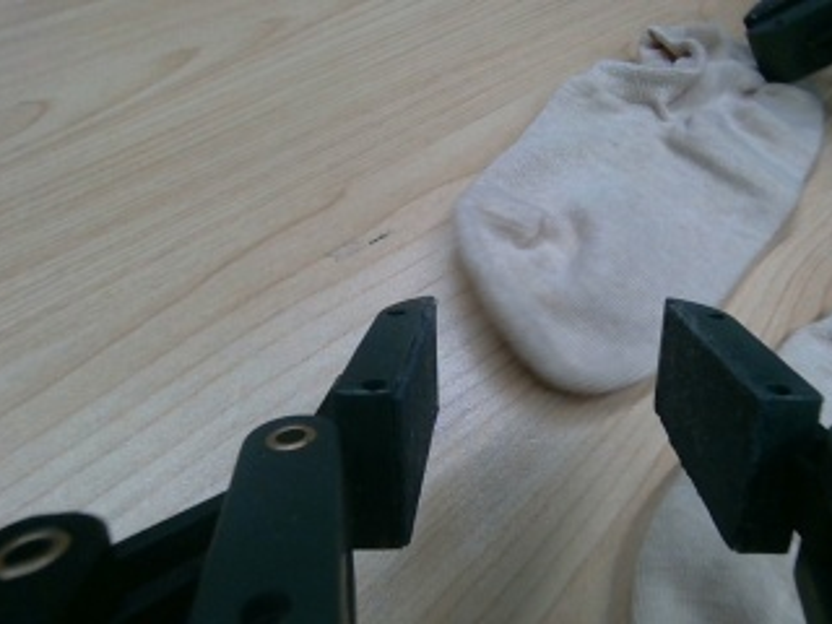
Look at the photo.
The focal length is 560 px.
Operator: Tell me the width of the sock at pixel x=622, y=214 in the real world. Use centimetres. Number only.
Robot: 8.1
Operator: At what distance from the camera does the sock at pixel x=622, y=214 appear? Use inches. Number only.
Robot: 6.3
